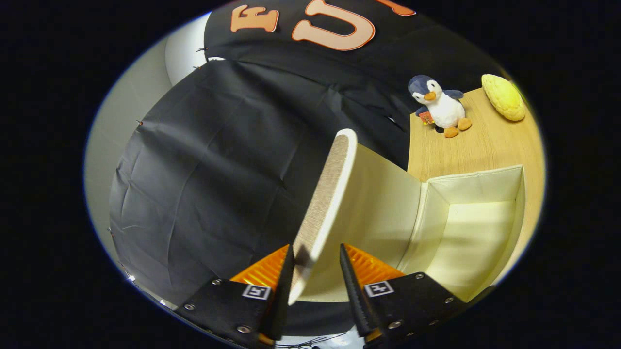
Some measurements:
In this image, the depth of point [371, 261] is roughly 0.102 m.
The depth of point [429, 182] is 0.220 m.
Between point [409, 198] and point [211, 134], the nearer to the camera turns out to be point [409, 198].
